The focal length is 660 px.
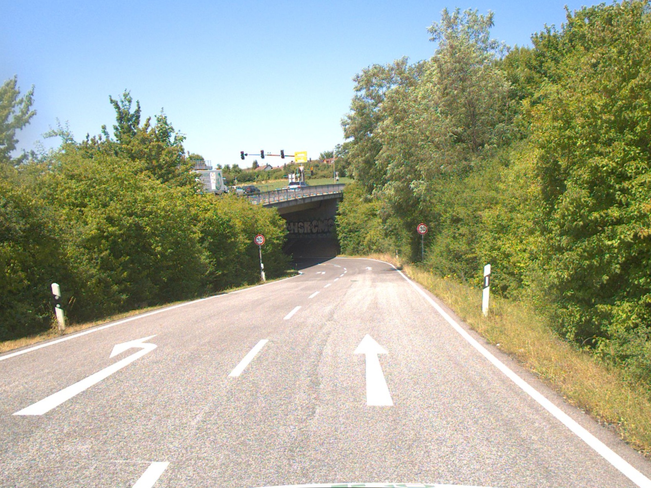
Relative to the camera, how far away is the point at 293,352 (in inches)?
372

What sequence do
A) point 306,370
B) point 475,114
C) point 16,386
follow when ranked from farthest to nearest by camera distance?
1. point 475,114
2. point 306,370
3. point 16,386

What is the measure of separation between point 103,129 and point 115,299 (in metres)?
16.0

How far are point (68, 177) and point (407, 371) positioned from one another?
14167 millimetres

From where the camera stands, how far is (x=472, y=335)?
1098 cm

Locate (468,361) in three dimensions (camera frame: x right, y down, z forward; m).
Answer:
(1.87, 1.46, 8.52)

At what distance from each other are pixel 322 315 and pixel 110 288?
6.65 metres

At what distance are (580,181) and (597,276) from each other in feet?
4.30

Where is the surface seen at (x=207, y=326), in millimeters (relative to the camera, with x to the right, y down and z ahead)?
(-2256, 1509, 12638)

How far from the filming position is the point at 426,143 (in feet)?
101

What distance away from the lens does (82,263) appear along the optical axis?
16256mm

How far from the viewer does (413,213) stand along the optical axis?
41.5 m

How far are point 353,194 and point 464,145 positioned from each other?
44511 mm

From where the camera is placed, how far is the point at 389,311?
14.8 meters

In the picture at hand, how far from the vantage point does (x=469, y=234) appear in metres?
22.3

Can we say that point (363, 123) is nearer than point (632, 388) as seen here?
No

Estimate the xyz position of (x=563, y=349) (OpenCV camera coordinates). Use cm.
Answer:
(331, 140, 904)

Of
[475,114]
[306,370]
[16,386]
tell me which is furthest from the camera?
[475,114]

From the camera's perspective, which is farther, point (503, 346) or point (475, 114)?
point (475, 114)

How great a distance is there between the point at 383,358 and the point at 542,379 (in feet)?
7.41

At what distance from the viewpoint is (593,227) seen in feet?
30.0

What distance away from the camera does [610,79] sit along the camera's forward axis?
25.3 ft

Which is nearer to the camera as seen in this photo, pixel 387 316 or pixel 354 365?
pixel 354 365
